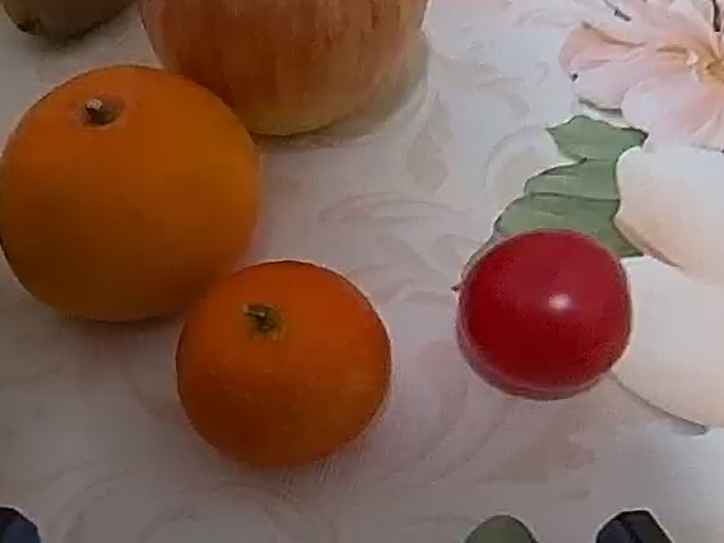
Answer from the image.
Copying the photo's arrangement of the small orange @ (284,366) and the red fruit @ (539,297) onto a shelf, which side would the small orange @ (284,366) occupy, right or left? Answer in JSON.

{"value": "left"}

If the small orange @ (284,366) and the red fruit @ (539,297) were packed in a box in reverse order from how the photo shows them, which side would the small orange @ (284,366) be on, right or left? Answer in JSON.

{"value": "right"}

